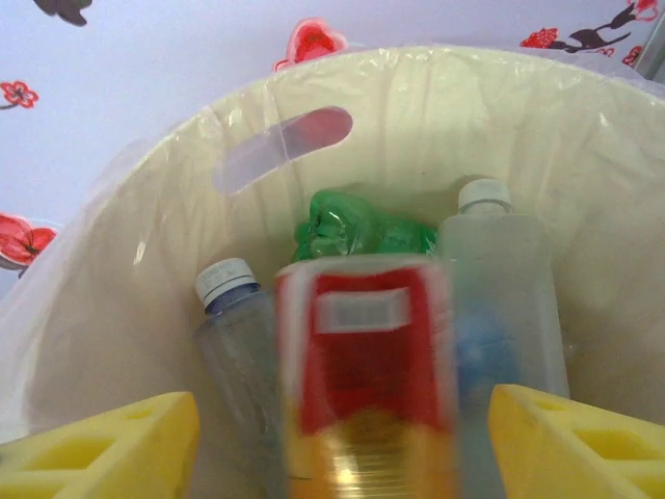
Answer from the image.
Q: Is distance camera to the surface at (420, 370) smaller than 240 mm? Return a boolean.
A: True
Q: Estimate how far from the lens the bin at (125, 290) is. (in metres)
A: About 0.177 m
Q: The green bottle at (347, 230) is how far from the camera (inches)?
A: About 9.8 in
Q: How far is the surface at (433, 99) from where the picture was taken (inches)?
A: About 9.3 in
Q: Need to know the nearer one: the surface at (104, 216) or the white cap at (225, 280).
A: The surface at (104, 216)
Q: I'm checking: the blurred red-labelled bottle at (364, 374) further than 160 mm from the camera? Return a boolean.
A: False
